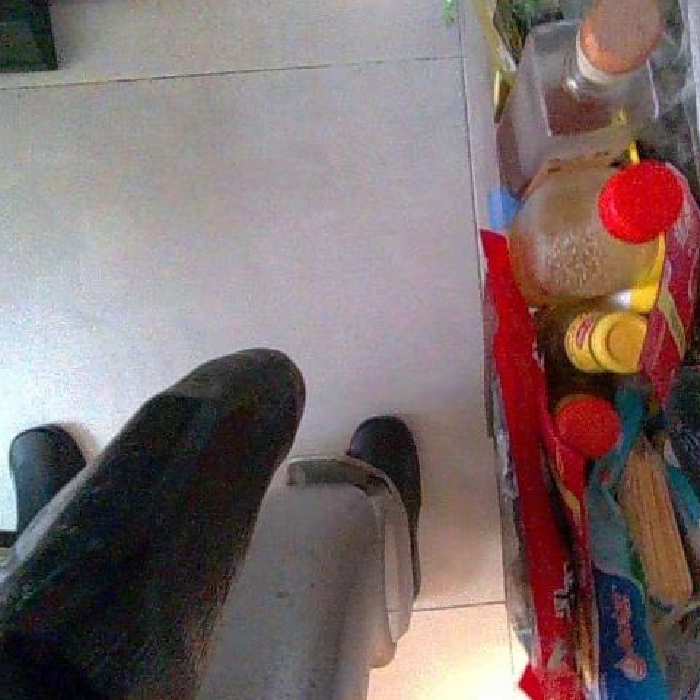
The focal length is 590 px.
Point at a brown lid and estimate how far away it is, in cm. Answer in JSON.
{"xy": [621, 29], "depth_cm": 28.4}
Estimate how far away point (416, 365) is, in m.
0.631
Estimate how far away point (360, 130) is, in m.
0.637
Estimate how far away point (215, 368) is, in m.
0.087
